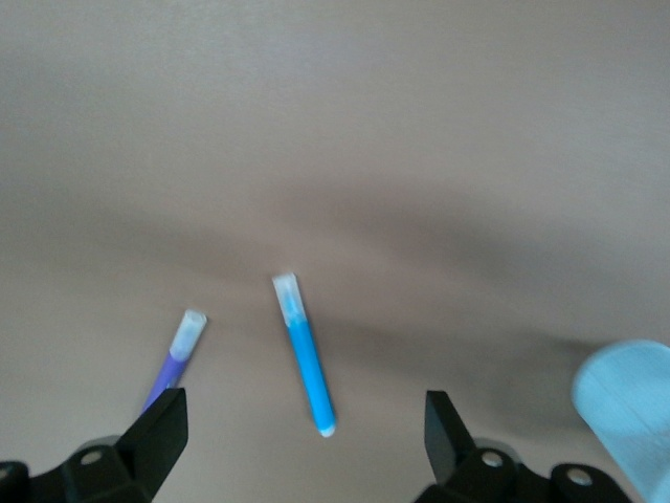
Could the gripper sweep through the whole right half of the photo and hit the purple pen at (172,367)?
no
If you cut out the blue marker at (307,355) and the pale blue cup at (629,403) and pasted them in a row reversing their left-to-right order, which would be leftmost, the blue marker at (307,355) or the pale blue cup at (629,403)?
the pale blue cup
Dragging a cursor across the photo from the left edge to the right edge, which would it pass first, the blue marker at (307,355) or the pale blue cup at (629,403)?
the blue marker
